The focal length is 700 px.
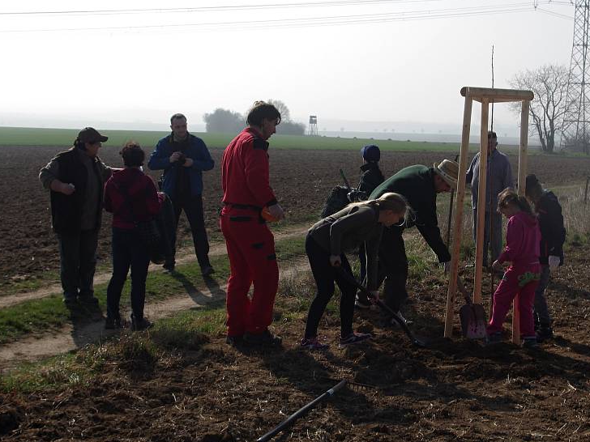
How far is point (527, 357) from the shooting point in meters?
6.20

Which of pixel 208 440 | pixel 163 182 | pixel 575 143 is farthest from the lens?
pixel 575 143

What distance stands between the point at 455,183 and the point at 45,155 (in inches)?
1509

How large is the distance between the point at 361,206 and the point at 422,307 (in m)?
2.69

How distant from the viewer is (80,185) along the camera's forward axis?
798 cm

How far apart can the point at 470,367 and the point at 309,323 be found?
149 centimetres

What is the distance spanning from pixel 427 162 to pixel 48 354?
3890 cm

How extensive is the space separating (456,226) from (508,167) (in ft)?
11.8

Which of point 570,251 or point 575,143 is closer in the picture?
point 570,251

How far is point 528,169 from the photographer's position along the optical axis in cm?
3776

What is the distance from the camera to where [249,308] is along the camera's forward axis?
653 cm

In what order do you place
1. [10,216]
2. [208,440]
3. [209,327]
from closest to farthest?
[208,440] < [209,327] < [10,216]

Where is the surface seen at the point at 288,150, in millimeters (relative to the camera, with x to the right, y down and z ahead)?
(-578, -5930, 58244)

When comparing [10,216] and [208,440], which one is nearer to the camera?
[208,440]

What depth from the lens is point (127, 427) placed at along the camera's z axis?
4.65 meters

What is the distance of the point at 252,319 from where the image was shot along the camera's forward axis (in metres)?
6.42

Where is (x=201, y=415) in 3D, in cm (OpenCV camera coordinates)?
(-65, 136, 483)

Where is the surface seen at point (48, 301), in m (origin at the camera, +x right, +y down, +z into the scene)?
(-2.95, 0.96, 8.29)

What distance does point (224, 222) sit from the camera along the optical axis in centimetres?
632

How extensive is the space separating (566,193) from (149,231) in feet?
66.6

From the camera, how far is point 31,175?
2620cm

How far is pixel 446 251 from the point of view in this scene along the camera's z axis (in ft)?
23.2

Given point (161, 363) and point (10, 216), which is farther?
point (10, 216)
